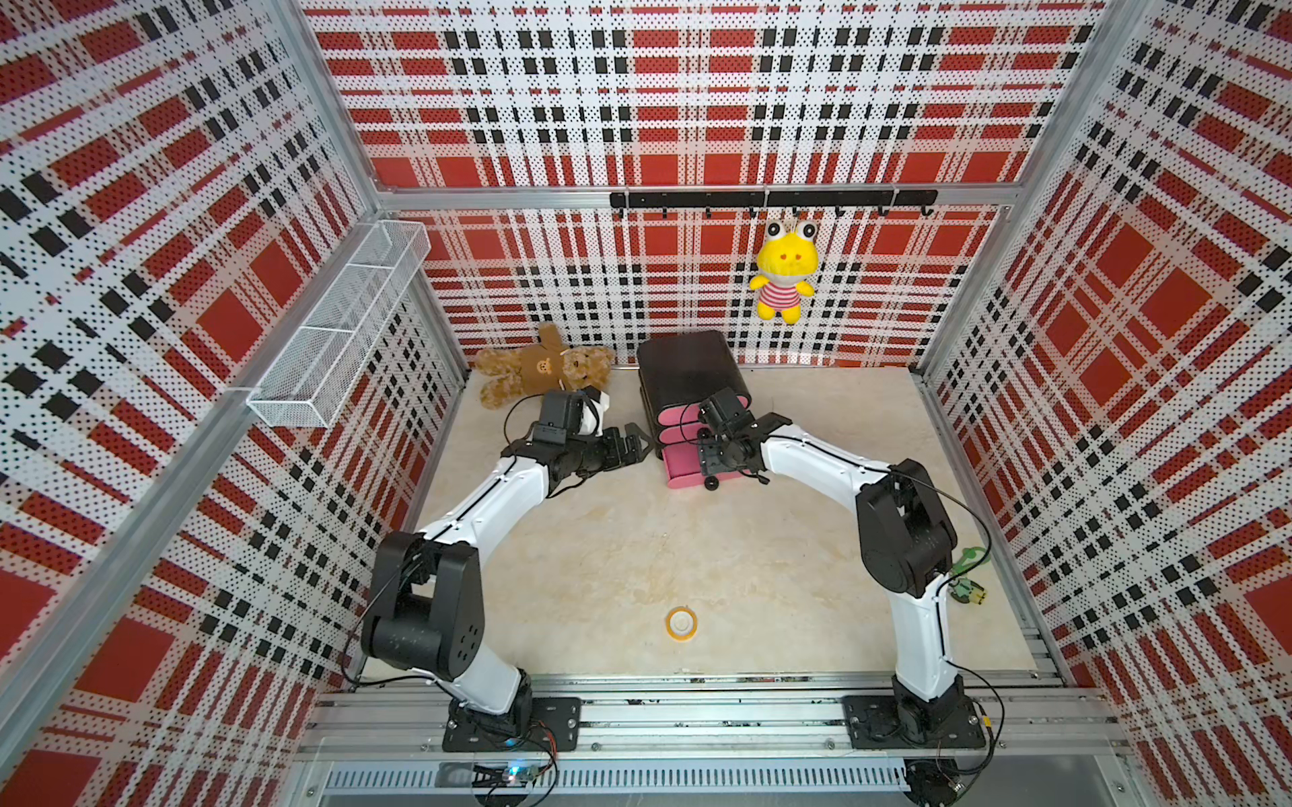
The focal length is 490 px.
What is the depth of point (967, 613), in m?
0.858
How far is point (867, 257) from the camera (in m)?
1.048
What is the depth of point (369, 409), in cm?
92.0
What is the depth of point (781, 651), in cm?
83.3
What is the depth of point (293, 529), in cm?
73.1
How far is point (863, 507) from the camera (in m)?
0.538
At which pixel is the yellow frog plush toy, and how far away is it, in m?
(786, 255), 0.930 m
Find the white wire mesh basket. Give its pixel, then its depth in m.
(315, 374), 0.710 m
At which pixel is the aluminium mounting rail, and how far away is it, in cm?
(642, 719), 76.5 cm
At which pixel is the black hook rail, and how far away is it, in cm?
(708, 204), 90.0 cm
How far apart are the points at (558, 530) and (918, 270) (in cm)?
94.0
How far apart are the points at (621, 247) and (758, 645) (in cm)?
80.6
